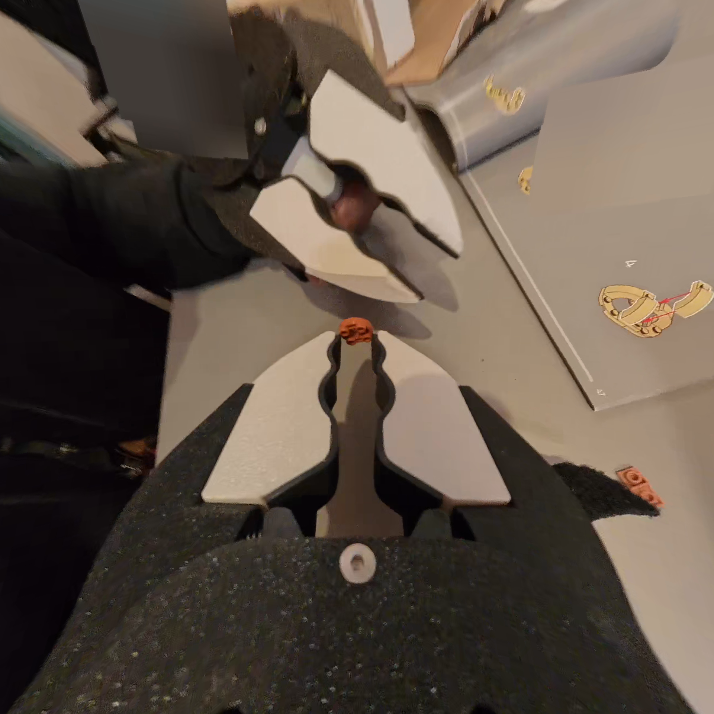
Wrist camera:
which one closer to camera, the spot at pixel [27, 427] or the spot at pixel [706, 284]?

the spot at pixel [706, 284]

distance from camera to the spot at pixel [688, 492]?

roughly 12.6 centimetres

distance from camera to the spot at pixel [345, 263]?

roughly 13.3 centimetres

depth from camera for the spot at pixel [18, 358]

roughly 19.9 centimetres

